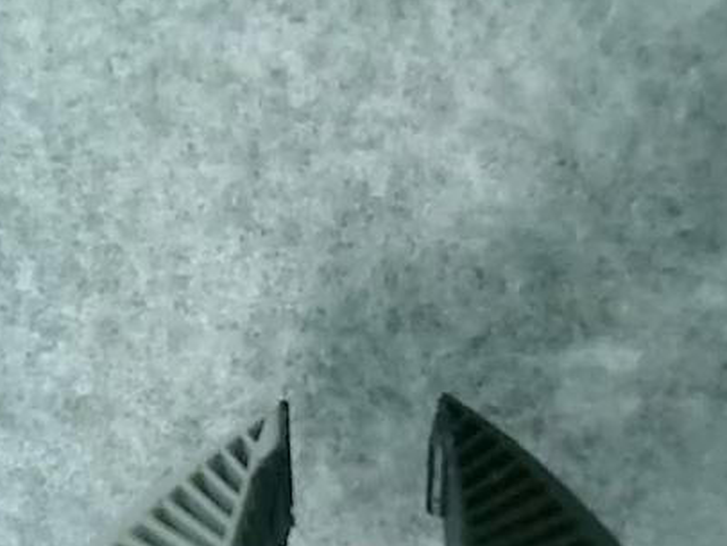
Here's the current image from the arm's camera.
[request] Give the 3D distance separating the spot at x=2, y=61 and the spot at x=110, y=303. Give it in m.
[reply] 0.04 m
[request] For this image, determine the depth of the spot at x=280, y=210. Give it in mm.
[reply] 127 mm
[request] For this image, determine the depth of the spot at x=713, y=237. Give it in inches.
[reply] 5 in
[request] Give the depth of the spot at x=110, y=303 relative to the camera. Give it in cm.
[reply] 13 cm
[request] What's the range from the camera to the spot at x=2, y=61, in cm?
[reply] 13 cm
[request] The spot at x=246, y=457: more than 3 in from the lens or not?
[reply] yes
